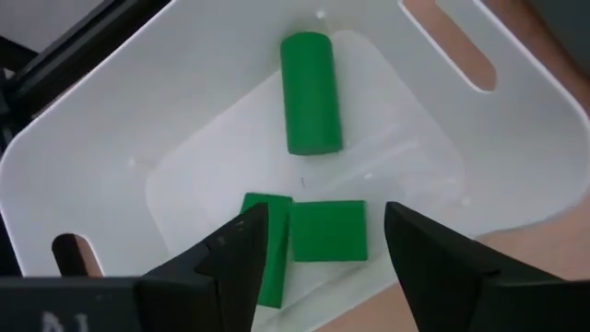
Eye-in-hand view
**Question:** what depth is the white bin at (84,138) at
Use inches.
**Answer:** ~5.6 in

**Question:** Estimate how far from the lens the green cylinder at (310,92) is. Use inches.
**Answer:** ~6.1 in

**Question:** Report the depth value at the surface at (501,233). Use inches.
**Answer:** ~5.9 in

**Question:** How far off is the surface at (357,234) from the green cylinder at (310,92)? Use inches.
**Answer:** ~3.0 in

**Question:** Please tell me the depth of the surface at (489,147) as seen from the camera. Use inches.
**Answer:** ~5.9 in

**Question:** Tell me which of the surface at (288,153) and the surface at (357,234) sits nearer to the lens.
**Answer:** The surface at (357,234)

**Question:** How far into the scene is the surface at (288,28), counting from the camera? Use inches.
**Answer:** ~6.0 in

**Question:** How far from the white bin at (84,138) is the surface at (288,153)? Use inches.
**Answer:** ~4.1 in

